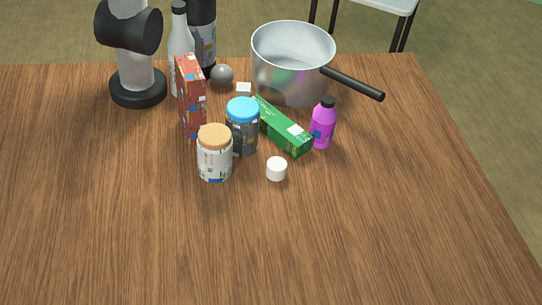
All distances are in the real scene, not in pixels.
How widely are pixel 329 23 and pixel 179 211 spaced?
6.574 feet

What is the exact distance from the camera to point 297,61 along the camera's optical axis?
1285 mm

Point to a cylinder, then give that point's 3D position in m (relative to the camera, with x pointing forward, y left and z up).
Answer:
(276, 168), at (0.986, -0.010, -0.032)

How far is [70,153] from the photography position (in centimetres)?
101.4

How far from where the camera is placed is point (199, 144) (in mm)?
930

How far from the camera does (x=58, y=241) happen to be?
0.872m

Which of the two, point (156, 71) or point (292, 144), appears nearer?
point (292, 144)

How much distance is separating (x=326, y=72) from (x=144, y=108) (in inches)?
16.42

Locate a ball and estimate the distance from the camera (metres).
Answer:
[221,75], 1.153 metres

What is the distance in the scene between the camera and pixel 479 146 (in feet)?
6.962

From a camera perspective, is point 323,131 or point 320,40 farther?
point 320,40

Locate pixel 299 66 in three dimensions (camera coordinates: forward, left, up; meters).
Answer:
(1.271, -0.073, 0.223)

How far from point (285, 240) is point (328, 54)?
51.1cm

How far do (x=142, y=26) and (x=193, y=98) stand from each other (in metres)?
0.179

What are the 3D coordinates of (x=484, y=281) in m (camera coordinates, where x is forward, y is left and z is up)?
(0.886, -0.386, -0.232)

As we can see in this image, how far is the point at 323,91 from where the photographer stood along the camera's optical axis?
118.3 cm

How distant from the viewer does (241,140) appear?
0.996m

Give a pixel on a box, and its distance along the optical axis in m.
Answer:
(282, 130), 1.053 m

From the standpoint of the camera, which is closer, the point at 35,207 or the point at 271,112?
the point at 35,207

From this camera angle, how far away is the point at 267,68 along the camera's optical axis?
1101mm

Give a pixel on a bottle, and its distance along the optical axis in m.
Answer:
(323,122), 1.022 m
